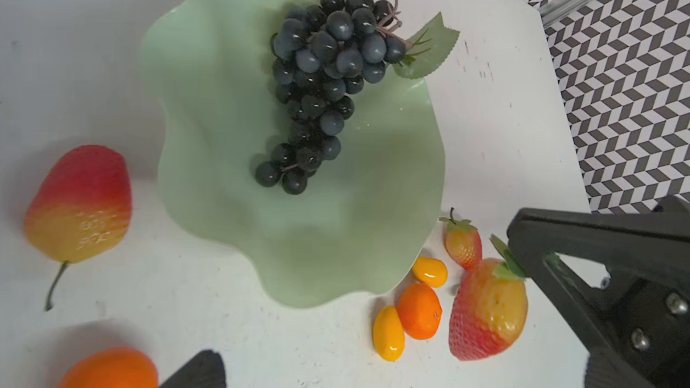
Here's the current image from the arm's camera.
[request] Length of the strawberry near (489, 312) (longest side), in cm? No need to be exact.
[reply] 5 centimeters.
[request] Guess how far the fruit bowl is from the lens. (Unit: cm) No need to be exact.
[reply] 28 centimeters.
[request] What is the depth value of the strawberry near (489, 312), in cm? No need to be exact.
[reply] 18 centimeters.
[request] How far are the fruit bowl near (335, 241) and the strawberry near (489, 312) from each other, in cm? No need to be exact.
[reply] 13 centimeters.
